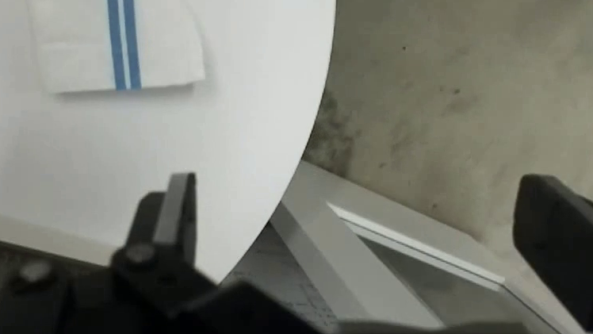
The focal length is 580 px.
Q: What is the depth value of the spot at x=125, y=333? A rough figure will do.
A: About 11 cm
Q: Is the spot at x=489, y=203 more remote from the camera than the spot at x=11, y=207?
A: Yep
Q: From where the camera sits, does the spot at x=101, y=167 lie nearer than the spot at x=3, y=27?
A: Nope
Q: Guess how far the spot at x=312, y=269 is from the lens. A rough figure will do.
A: About 91 cm
